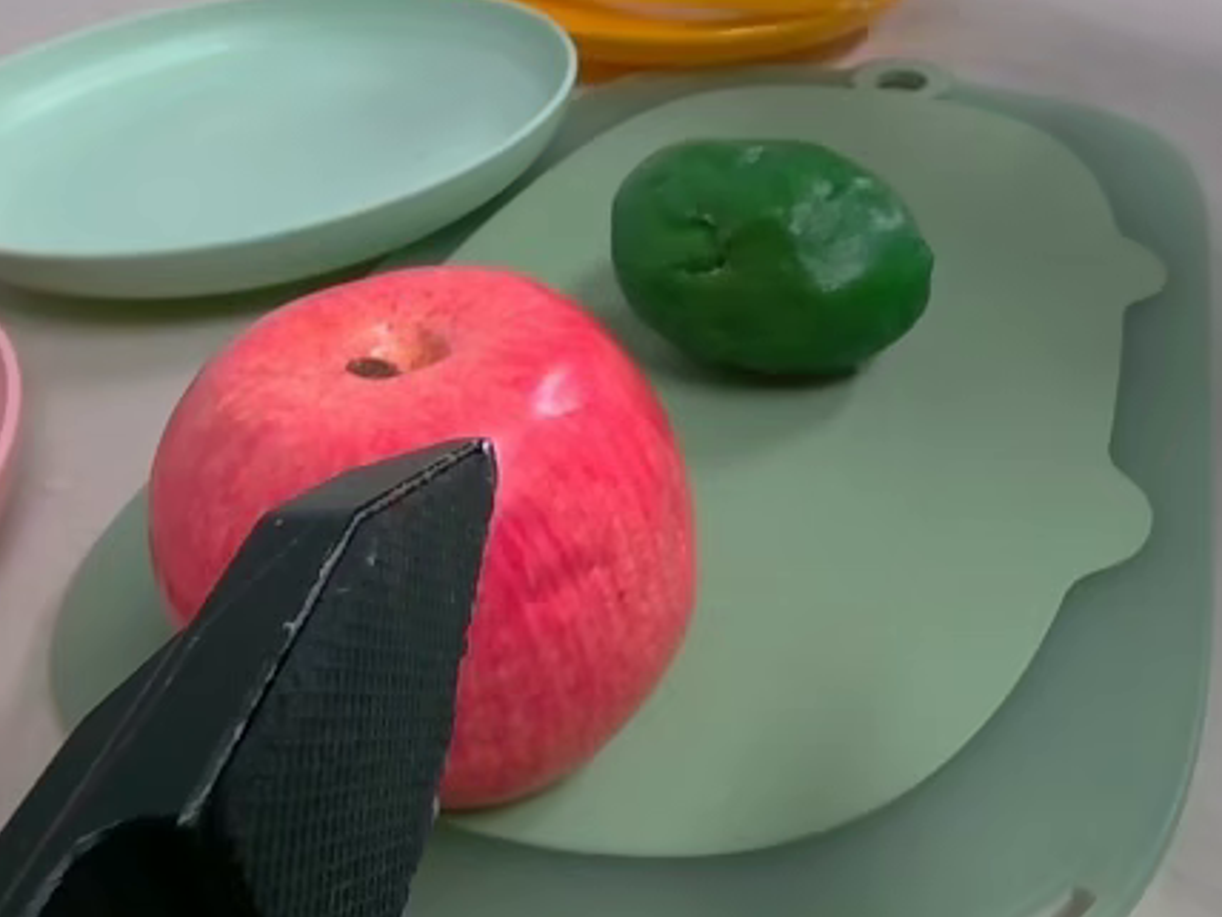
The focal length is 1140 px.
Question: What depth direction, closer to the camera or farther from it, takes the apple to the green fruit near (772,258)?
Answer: farther

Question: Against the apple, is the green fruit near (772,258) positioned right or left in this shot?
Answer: right

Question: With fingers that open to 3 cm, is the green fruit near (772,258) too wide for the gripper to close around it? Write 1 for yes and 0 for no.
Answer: 1

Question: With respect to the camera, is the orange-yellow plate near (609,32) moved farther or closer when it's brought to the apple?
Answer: closer

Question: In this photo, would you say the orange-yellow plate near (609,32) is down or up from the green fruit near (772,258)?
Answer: up

